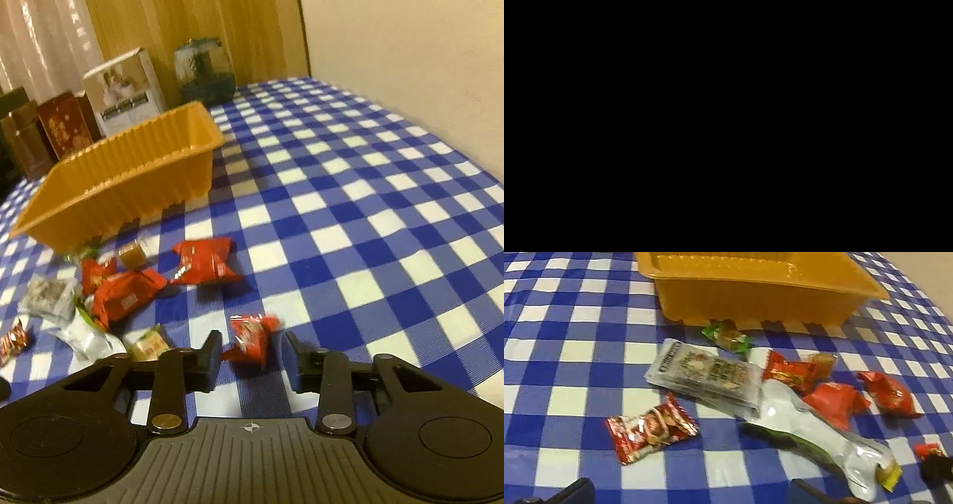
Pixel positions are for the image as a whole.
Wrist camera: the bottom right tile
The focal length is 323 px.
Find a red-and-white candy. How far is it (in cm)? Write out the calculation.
Location: (652, 428)
Edges: (613, 444), (686, 413)
Apparent size = sqrt((686 - 613)^2 + (444 - 413)^2) = 79 px
Physical size ≈ 5.4 cm
Depth = focal length * physical size / apparent size = 323 * 5.4 / 79 = 22.1 cm
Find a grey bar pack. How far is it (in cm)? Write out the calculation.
Location: (709, 377)
Edges: (654, 359), (761, 388)
Apparent size = sqrt((761 - 654)^2 + (388 - 359)^2) = 111 px
Physical size ≈ 8.5 cm
Depth = focal length * physical size / apparent size = 323 * 8.5 / 111 = 24.7 cm
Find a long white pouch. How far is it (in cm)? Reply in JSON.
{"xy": [821, 437], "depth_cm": 21.1}
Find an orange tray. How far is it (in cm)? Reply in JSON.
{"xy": [755, 303], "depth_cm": 30.0}
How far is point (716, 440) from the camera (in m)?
0.225
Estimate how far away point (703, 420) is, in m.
0.235
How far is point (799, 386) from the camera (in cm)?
25.8
